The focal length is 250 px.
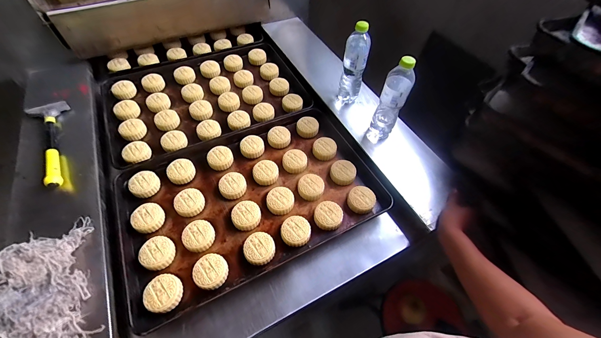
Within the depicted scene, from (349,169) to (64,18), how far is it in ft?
3.14

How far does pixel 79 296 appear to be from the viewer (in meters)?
0.47

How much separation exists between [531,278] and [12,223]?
1.31 meters

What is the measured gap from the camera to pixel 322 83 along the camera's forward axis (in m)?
0.96

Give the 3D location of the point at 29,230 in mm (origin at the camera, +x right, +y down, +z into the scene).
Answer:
(-586, 134, 549)

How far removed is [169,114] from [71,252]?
16.49 inches

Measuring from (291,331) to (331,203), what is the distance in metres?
0.94

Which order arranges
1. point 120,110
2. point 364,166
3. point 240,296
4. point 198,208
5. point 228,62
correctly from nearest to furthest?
point 240,296, point 198,208, point 364,166, point 120,110, point 228,62

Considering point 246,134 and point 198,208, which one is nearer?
point 198,208

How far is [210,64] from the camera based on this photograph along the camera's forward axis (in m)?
0.90

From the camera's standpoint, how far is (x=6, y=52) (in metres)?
0.79

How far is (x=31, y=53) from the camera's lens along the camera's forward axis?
813mm

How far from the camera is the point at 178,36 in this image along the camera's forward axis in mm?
939

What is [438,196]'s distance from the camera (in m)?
0.64

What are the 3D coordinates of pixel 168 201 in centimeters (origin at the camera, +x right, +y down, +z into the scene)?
(-32.9, 8.1, 63.3)

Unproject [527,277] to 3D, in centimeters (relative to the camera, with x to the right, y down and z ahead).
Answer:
(65.2, 31.1, 73.0)

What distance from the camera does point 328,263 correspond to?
22.71 inches

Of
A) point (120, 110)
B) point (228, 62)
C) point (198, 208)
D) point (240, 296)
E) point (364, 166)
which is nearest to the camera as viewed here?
point (240, 296)

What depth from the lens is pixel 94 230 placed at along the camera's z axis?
0.55 m

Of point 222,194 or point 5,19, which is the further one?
point 5,19

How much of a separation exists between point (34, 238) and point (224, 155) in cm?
42.4

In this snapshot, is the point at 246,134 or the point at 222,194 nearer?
the point at 222,194

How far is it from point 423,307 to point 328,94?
0.78m
